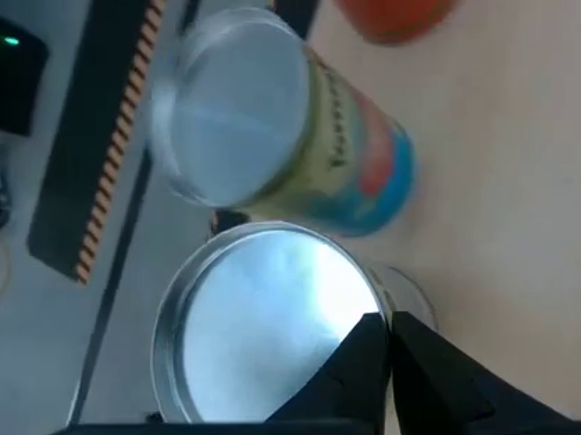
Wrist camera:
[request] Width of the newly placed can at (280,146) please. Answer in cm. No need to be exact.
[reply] The newly placed can at (280,146): about 6 cm.
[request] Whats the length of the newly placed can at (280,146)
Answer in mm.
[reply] Roughly 109 mm at its longest.
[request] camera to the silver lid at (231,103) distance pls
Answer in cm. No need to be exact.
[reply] It's about 15 cm away.
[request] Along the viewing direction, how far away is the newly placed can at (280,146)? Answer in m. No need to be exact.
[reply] About 0.14 m.
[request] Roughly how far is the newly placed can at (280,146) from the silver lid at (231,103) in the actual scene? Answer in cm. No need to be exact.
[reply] It's about 3 cm.
